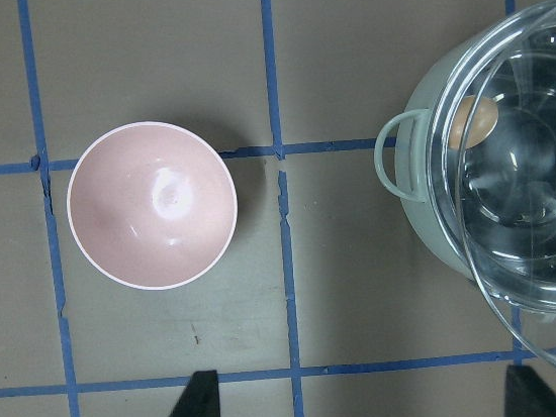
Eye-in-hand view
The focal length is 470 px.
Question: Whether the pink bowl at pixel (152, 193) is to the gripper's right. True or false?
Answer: false

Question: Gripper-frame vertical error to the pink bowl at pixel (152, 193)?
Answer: up: 4.2 cm

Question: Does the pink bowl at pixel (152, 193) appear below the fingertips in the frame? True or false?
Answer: false

